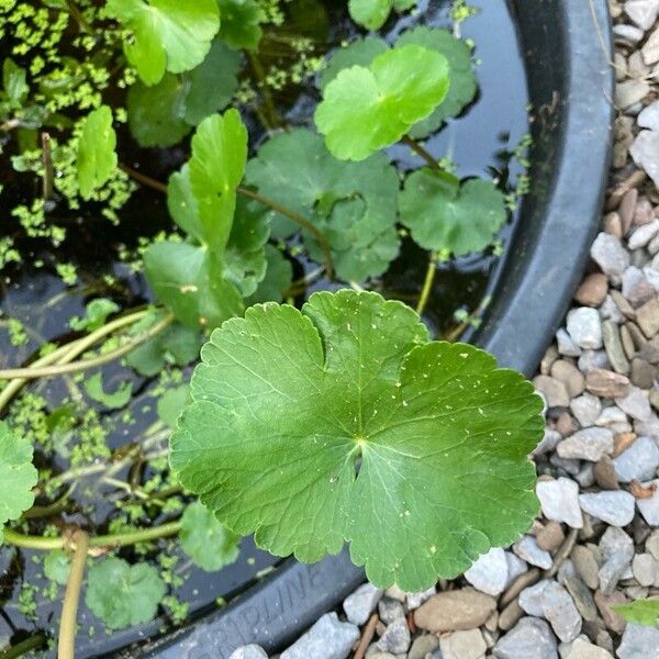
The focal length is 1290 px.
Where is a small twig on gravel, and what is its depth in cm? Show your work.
Position in the image: (561, 554)
Endpoints: (547, 578), (576, 529)
Size in pixels = √((576 − 547)² + (578 − 529)²) = 57 px
Physical size ≈ 2.3 cm
Distance from the camera = focal length × physical size ÷ size in pixels = 1290 × 2.3 ÷ 57 = 52.1 cm
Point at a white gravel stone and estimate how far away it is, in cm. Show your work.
Position in the image: (609, 506)
Endpoints: (579, 500), (633, 512)
Size in pixels = √((633 − 579)² + (512 − 500)²) = 55 px
Physical size ≈ 2.3 cm
Distance from the camera = focal length × physical size ÷ size in pixels = 1290 × 2.3 ÷ 55 = 53.9 cm
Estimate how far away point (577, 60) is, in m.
0.559
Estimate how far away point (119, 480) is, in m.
0.594
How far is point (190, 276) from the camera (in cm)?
57.3
